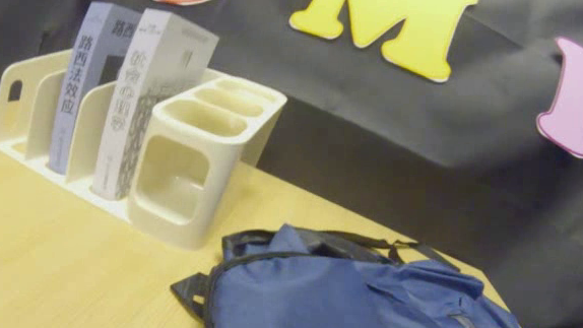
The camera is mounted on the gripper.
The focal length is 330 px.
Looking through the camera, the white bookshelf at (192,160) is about 31 centimetres away.
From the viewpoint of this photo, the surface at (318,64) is 66 centimetres away.
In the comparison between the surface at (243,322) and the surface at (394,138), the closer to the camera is the surface at (243,322).
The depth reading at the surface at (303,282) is 28 centimetres.
